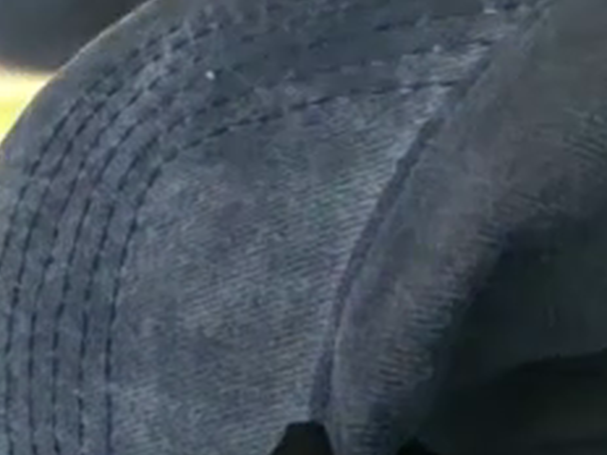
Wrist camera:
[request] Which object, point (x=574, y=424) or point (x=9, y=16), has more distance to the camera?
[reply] Point (x=9, y=16).
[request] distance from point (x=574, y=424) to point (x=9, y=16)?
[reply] About 0.290 m.
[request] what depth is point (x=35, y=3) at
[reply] About 0.337 m.
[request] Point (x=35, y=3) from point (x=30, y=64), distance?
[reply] About 0.025 m.
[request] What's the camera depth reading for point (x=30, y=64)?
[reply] About 0.350 m.
